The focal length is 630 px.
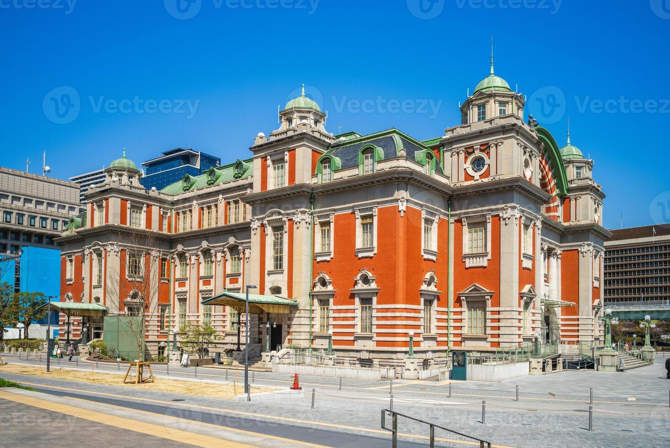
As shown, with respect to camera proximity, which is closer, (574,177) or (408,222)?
(408,222)

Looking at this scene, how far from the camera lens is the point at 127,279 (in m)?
65.0

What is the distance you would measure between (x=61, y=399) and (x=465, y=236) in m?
30.4

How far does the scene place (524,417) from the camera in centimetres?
2414

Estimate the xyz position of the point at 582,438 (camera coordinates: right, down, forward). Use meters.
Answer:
(7.73, 6.68, 19.78)

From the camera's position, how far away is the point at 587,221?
60.3 meters

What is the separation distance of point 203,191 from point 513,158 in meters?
33.5

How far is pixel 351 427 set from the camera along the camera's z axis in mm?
21297

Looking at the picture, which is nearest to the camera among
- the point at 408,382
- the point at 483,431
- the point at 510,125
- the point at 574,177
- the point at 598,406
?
the point at 483,431

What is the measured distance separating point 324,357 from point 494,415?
2153 centimetres

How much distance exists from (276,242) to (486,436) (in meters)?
32.7

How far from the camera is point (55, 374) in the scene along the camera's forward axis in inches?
1630

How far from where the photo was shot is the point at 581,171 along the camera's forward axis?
63.3 meters

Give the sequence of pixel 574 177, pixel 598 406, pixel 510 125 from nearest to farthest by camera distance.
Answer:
pixel 598 406 < pixel 510 125 < pixel 574 177

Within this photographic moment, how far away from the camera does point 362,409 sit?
25750mm

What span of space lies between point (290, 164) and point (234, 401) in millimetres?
25485

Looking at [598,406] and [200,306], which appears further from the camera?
[200,306]

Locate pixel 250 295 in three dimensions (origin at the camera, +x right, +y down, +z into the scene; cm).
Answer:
(-626, 533, 4722)

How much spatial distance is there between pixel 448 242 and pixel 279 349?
1511 cm

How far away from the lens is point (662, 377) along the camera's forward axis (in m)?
43.5

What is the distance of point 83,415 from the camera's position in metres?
21.3

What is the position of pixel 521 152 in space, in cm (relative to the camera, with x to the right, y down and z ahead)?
(1364, -527, 4638)

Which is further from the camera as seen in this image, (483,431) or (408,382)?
(408,382)
